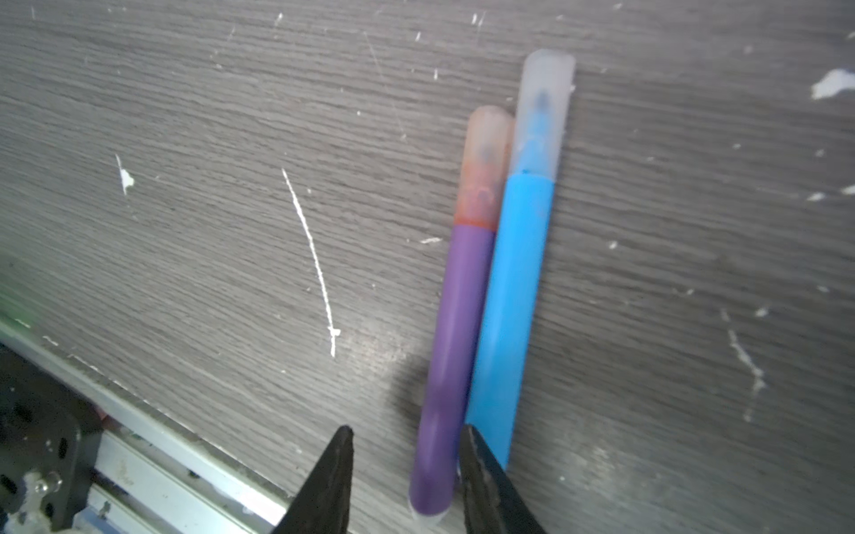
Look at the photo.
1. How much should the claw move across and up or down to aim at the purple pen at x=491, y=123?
right 2.5 centimetres, up 8.4 centimetres
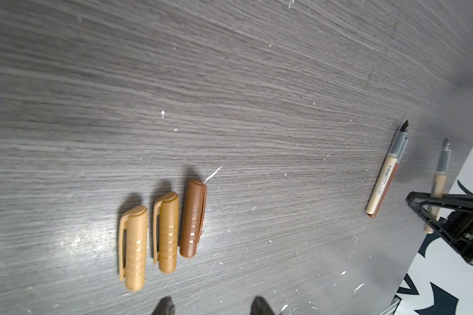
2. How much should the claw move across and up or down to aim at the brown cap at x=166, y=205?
left 2.7 centimetres, up 0.8 centimetres
